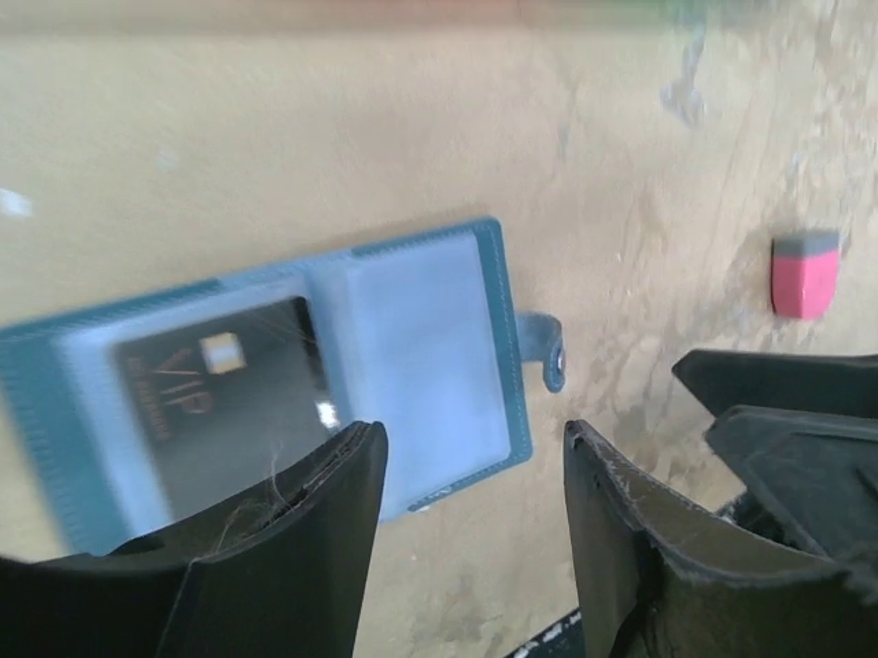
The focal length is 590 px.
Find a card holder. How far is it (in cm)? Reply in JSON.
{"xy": [180, 387], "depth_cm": 16.6}
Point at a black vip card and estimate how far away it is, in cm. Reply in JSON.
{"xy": [225, 376], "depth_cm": 17.2}
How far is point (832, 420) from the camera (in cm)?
14.8
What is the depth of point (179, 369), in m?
0.165
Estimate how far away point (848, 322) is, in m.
0.441
